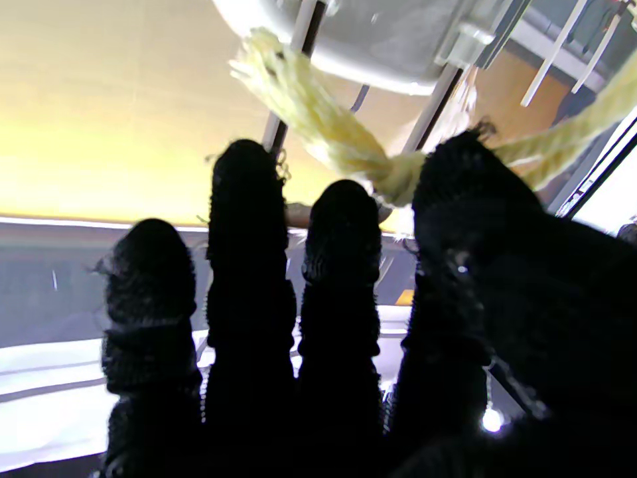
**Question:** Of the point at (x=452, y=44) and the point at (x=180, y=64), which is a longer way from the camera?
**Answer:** The point at (x=180, y=64) is further.

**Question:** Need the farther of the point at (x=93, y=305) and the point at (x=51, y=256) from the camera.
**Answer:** The point at (x=93, y=305) lies farther out.

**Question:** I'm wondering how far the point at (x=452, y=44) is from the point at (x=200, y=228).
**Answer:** Looks like 37.0 centimetres.

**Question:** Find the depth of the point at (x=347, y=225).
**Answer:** I'd estimate 10.6 centimetres.

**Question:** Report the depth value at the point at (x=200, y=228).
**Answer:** About 49.1 centimetres from the camera.

